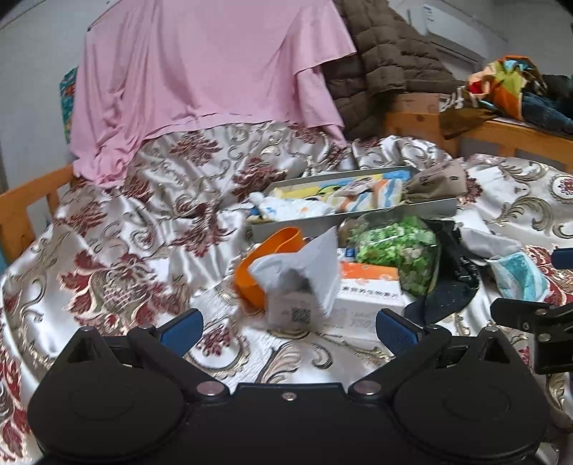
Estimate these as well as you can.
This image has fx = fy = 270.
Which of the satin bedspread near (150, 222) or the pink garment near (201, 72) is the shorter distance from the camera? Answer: The satin bedspread.
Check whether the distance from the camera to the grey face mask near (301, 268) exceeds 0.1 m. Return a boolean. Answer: True
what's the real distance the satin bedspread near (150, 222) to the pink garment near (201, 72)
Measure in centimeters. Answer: 84.8 cm.
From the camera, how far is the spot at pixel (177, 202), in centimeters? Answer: 55.7 cm.
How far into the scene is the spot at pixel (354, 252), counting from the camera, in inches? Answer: 13.0 in.
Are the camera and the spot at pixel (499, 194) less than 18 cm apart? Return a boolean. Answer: False
